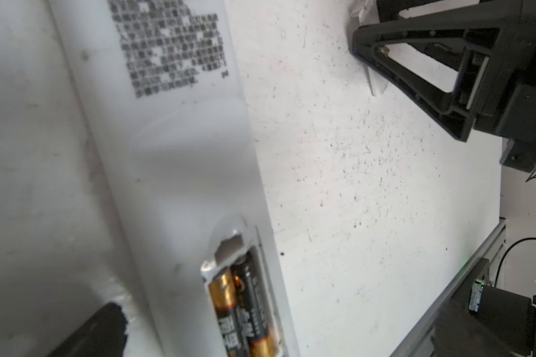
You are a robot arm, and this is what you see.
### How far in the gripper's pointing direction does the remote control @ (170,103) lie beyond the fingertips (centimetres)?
approx. 2.5 centimetres

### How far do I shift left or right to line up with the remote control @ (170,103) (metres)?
left 0.030 metres

